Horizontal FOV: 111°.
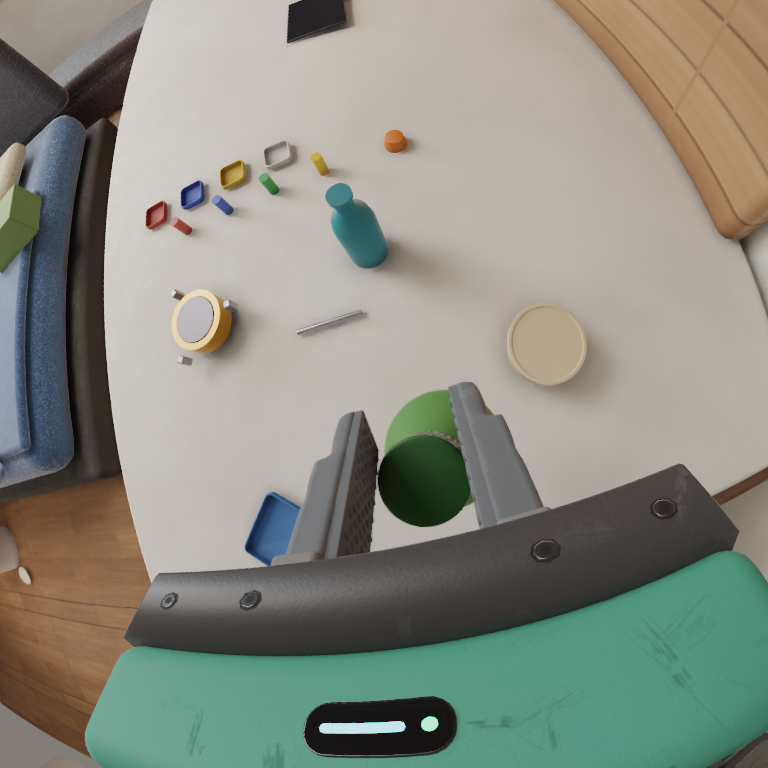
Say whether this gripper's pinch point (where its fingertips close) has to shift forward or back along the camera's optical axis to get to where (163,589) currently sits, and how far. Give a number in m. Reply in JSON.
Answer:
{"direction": "back", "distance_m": 0.084}

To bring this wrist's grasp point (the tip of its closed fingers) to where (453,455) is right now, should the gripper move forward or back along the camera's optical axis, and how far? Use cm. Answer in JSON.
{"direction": "back", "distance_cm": 1.8}

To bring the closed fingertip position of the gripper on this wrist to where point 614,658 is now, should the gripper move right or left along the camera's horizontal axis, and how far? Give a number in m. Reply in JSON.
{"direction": "right", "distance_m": 0.016}

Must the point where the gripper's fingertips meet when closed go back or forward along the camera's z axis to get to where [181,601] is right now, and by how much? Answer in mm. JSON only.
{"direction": "back", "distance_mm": 88}

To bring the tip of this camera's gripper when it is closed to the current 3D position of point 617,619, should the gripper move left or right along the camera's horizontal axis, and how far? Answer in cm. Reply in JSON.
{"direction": "right", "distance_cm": 1.8}

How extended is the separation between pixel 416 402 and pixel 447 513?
3.72 inches

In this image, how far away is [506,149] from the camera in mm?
594

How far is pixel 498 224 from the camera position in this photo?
0.58 meters

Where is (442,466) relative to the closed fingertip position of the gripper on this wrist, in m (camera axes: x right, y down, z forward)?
(0.009, 0.015, -0.017)

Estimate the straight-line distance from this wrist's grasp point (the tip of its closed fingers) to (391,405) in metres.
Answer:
0.44

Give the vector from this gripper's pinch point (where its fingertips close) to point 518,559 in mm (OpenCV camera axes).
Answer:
(9, 13, -98)

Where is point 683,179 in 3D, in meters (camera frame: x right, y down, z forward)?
(0.565, -0.386, 0.528)

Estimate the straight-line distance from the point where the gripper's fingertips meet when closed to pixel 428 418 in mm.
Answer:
44

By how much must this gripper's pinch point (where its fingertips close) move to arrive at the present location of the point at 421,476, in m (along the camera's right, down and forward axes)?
(0.002, 0.019, -0.016)

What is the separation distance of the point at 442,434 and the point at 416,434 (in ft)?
0.04

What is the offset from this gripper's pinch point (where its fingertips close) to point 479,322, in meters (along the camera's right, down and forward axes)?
(0.132, -0.106, 0.427)

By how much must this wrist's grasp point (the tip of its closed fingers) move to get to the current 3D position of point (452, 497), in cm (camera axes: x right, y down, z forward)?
(1.3, 2.6, -1.9)

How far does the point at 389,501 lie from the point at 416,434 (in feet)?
0.09

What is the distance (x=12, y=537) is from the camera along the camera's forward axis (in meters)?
1.75

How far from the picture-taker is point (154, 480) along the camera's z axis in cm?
65.9
